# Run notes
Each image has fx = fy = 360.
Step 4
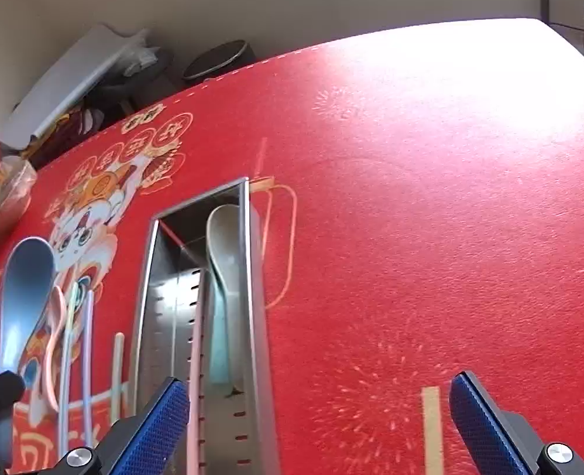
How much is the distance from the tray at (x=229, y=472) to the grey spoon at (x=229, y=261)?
About 0.150 m
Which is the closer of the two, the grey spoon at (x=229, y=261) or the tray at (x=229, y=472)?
The tray
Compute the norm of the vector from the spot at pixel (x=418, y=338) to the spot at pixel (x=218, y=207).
About 0.183 m
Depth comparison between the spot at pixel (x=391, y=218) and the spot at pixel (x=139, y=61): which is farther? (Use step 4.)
The spot at pixel (x=139, y=61)
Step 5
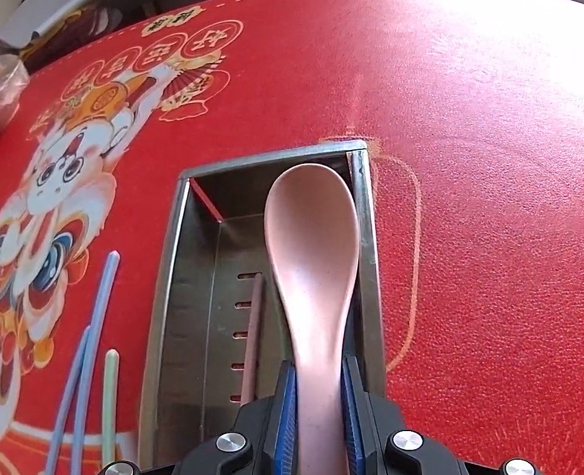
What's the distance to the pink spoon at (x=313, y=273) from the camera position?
About 0.135 m
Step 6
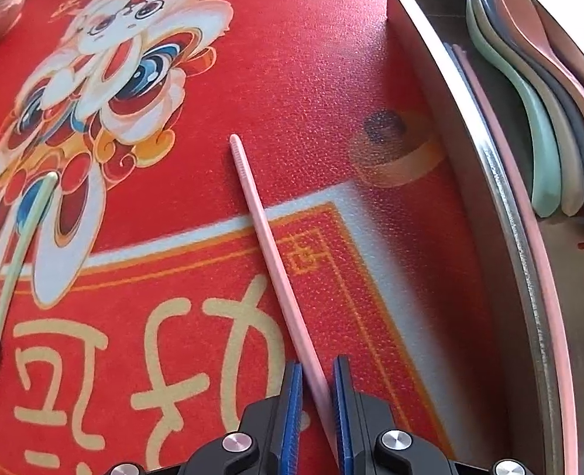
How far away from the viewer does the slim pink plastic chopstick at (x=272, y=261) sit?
About 0.140 m
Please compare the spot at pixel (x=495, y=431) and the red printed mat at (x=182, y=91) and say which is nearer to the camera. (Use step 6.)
The spot at pixel (x=495, y=431)
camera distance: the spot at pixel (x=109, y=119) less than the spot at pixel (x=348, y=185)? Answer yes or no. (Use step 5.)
No
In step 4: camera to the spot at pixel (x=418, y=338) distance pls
About 0.202 m
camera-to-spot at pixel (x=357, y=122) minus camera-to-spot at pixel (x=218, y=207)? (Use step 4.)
About 0.064 m
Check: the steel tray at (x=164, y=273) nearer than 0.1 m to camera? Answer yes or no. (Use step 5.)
No
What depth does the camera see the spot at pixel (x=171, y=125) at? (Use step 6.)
About 0.182 m
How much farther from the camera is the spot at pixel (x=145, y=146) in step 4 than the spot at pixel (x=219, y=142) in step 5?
0.264 m
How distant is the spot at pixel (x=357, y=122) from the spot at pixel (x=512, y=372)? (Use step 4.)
About 0.275 m
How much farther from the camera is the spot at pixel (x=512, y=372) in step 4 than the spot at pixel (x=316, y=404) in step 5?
0.065 m
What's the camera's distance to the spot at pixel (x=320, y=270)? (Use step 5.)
About 0.135 m
